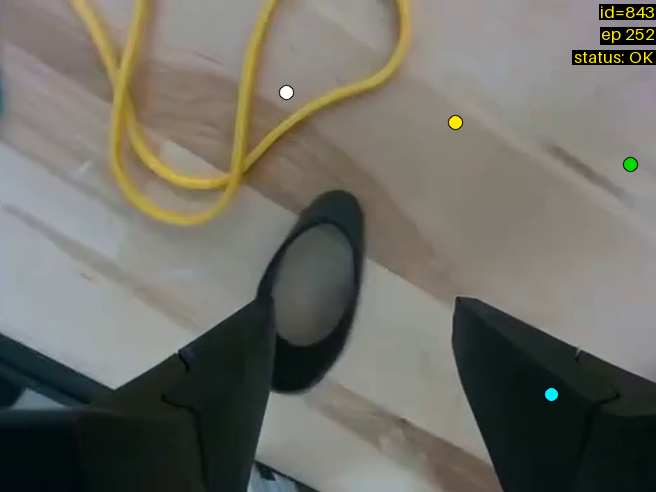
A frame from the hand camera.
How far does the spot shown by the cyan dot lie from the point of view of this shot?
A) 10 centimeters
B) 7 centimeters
B)

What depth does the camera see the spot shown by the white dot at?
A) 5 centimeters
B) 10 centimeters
B)

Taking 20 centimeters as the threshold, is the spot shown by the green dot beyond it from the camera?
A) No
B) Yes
A)

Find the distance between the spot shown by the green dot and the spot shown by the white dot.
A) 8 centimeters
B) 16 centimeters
A)

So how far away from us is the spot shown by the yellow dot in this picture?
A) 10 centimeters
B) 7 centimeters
A)

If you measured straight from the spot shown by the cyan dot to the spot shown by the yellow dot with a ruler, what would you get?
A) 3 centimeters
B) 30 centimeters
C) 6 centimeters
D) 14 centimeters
C)

